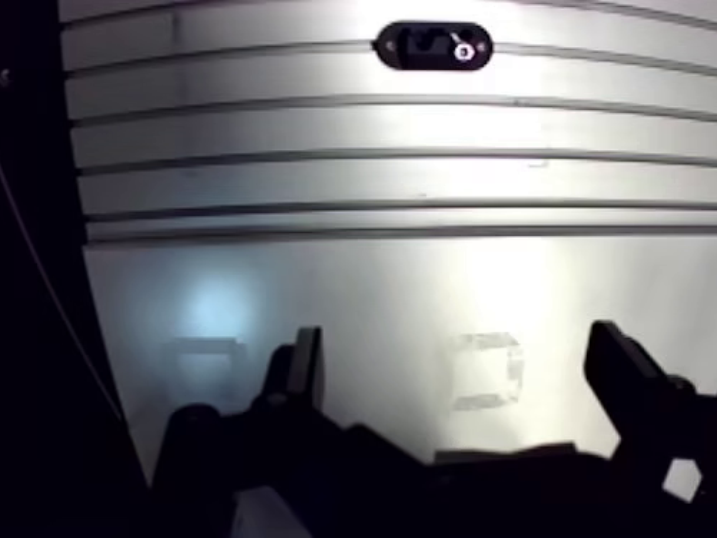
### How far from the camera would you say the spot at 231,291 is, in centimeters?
53.9 centimeters

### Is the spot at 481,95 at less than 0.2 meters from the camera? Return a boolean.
false

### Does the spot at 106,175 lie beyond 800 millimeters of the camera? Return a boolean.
false

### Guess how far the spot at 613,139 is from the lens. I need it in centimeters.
49.5 centimeters

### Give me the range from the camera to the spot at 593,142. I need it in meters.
0.497 meters

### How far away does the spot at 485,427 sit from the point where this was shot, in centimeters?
61.3 centimeters

